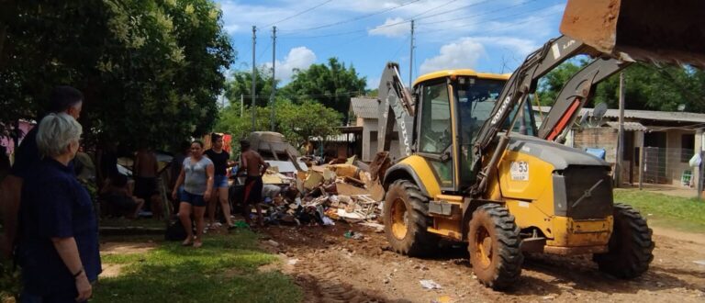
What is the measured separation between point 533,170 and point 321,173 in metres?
10.9

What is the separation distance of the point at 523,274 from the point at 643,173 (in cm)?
1826

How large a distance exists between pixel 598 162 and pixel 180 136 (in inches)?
262

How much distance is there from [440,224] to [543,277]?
1.50 m

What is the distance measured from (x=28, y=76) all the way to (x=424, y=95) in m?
5.11

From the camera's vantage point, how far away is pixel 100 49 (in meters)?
5.64

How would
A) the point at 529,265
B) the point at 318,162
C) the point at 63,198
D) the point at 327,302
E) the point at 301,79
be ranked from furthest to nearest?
the point at 301,79
the point at 318,162
the point at 529,265
the point at 327,302
the point at 63,198

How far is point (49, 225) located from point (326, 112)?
1416 inches

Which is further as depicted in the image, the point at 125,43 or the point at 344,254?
the point at 344,254

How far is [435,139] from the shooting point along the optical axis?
7.95m

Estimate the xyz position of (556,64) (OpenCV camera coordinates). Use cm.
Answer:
(219, -93, 601)

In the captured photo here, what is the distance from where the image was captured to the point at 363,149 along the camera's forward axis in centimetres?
3662

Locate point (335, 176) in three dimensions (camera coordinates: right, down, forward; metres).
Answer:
(-0.51, 0.76, 16.86)

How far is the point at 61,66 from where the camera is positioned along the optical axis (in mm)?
6695

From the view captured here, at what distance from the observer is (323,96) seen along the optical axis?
51.8m

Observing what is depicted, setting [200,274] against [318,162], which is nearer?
[200,274]

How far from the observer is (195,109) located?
10.8 meters

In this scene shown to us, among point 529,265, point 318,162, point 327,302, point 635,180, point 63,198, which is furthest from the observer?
point 318,162

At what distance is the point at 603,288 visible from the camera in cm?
629

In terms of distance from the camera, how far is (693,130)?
72.9ft

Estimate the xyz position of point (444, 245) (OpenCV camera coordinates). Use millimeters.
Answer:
(1415, 1443, 8602)

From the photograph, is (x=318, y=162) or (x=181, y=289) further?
(x=318, y=162)

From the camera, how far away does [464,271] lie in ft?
23.6
